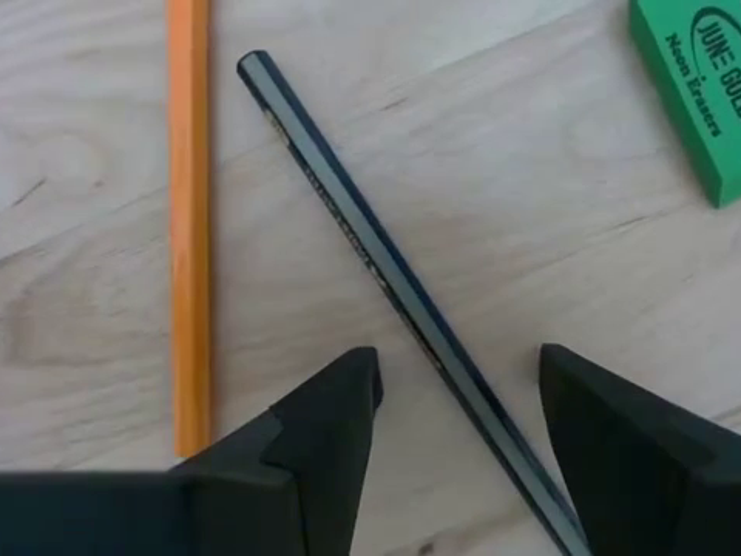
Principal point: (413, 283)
What are the camera-frame x, y, z coordinates of the green eraser, in mm? The axes are x right, y down, z forward.
(54, -33, 87)
